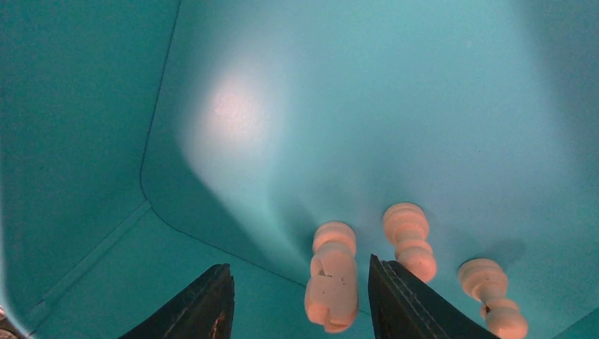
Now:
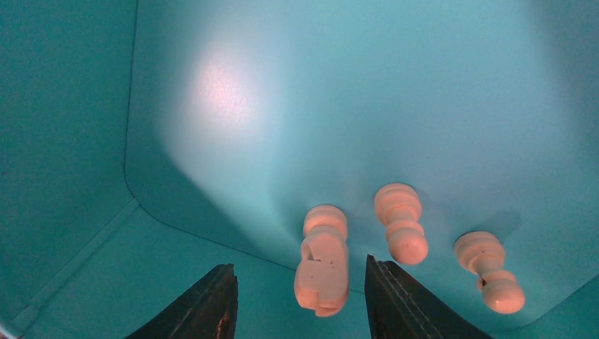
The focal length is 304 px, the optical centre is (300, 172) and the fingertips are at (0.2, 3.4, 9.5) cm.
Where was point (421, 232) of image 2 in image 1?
[430, 252]
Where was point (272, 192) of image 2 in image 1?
[282, 206]
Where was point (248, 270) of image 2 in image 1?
[258, 282]
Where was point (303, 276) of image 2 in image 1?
[314, 291]
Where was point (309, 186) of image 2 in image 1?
[320, 202]
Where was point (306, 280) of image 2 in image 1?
[318, 295]
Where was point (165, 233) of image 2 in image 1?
[175, 238]
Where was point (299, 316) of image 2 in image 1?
[307, 331]
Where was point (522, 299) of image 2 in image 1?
[524, 328]
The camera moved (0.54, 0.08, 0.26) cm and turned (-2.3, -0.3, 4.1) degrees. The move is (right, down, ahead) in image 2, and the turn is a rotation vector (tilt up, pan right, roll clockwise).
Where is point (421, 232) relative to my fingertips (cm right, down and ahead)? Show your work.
Match in image 1: (430, 252)
Lens distortion: small
With the camera's turn undone = (430, 252) rotated by (2.3, 0.3, -4.1) degrees = (436, 230)
Shift in x = 436 − 421 = 15 px
Pixels from centre = 436 − 300 = 136 px
Depth = (focal length × move right − pixels from centre × move ahead) ÷ shift = (304 × 0.54 − 136 × 0.26) ÷ 15 = (164.16 − 35.36) ÷ 15 = 128.8 ÷ 15 = 8.6 cm
Right of the camera = (x − centre x) × depth ÷ focal length = (421 − 300) × 8.6 ÷ 304 = 3.4 cm
Down from the camera = (y − centre y) × depth ÷ focal length = (232 − 172) × 8.6 ÷ 304 = 1.7 cm
Offset = (right, down, depth) − fingertips = (3.4, 1.7, 8.6) − (0.2, 3.4, 9.5) = (3.2, -1.7, -0.9) cm
Would the fingertips close on that exact spot? no
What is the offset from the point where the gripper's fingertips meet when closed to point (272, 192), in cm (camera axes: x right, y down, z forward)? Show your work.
Match in image 1: (282, 206)
Lens distortion: small
With the camera's turn undone = (282, 206) rotated by (2.3, 0.3, -4.1) degrees = (286, 195)
Shift in x = 286 − 272 = 14 px
Pixels from centre = 286 − 300 = -14 px
Depth = (focal length × move right − pixels from centre × move ahead) ÷ shift = (304 × 0.54 − (-14) × 0.26) ÷ 14 = (164.16 − (-3.64)) ÷ 14 = 167.8 ÷ 14 = 12.0 cm
Right of the camera = (x − centre x) × depth ÷ focal length = (272 − 300) × 12.0 ÷ 304 = -1.1 cm
Down from the camera = (y − centre y) × depth ÷ focal length = (192 − 172) × 12.0 ÷ 304 = 0.8 cm
Offset = (right, down, depth) − fingertips = (-1.1, 0.8, 12.0) − (0.2, 3.4, 9.5) = (-1.3, -2.6, 2.5) cm
Would the fingertips close on that exact spot? no
